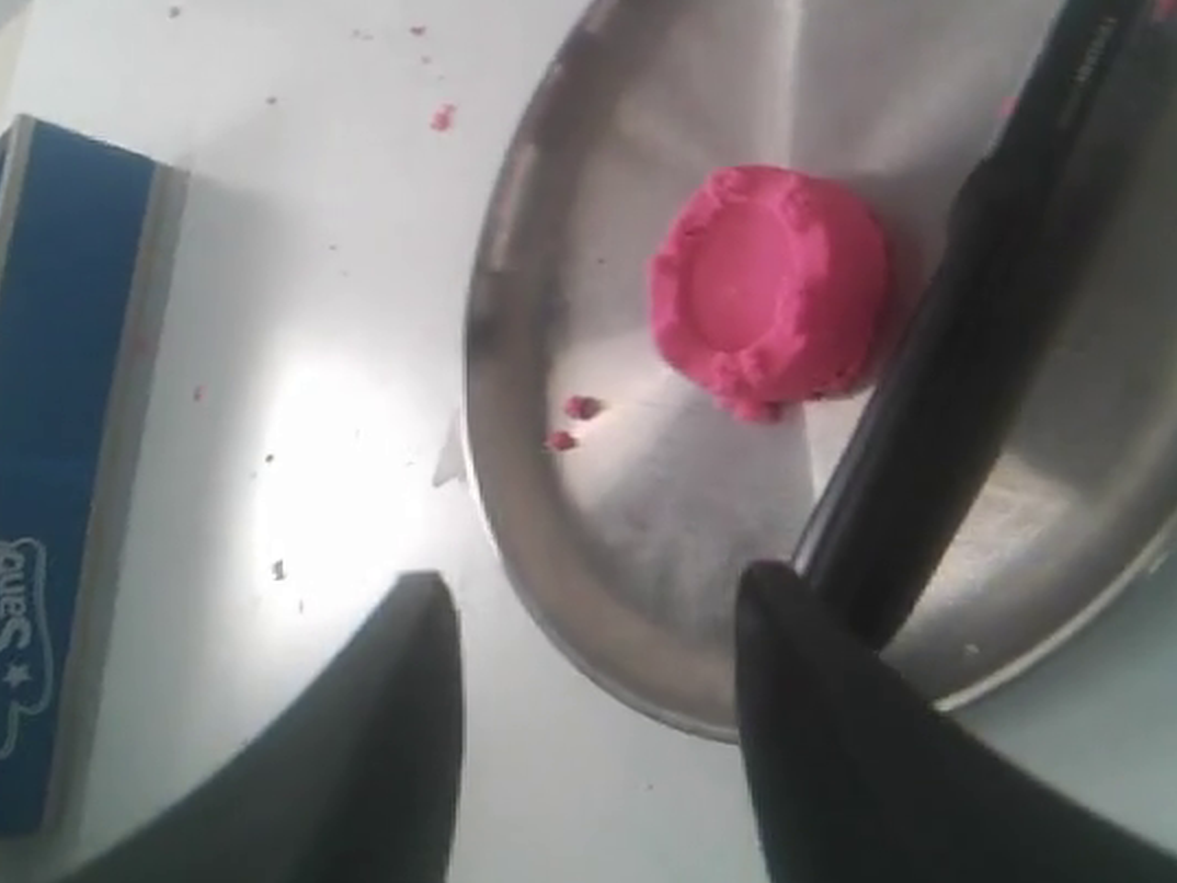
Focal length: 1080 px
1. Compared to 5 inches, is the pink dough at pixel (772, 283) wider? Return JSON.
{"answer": false}
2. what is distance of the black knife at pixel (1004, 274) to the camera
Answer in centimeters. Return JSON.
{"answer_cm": 24.8}
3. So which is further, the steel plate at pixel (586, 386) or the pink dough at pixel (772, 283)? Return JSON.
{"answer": "steel plate"}
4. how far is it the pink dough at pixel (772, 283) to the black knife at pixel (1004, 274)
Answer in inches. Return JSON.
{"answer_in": 2.4}
